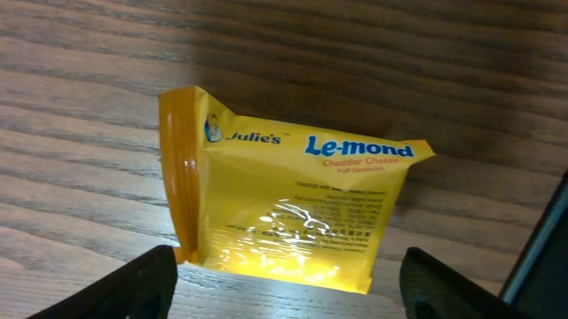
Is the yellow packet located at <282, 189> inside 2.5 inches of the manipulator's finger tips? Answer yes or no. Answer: Yes
